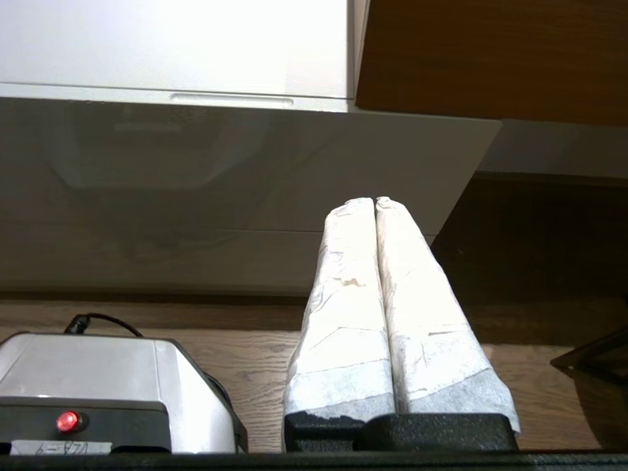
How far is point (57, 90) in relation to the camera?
429mm

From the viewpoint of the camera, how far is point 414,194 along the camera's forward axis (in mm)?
551

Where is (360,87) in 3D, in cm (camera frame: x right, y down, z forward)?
(4.5, -14.1, 40.2)

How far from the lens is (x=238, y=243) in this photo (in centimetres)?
68.3

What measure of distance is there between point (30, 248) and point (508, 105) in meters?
0.741

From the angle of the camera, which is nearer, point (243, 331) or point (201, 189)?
point (201, 189)

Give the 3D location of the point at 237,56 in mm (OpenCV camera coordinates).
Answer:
(-82, -193, 460)

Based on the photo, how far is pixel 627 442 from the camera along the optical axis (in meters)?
0.816

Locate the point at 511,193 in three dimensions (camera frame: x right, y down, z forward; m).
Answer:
(0.525, -0.111, 1.089)

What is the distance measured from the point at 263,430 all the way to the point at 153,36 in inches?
27.32

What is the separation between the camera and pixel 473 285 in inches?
37.73

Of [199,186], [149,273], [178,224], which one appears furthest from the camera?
[149,273]

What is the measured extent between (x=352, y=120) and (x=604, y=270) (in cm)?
88.8

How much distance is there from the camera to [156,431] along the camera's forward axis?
0.592m

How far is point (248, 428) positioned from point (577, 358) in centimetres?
67.0

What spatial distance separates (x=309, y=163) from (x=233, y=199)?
0.129 meters

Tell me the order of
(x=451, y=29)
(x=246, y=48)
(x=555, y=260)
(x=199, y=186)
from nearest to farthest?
(x=451, y=29) < (x=246, y=48) < (x=199, y=186) < (x=555, y=260)

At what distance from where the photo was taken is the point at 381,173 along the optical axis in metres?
0.516

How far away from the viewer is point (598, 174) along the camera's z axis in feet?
3.530

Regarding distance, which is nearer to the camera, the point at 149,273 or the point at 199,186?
the point at 199,186

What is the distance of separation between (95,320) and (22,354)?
0.285 metres

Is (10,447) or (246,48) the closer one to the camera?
(246,48)

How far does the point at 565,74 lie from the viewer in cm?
37.7
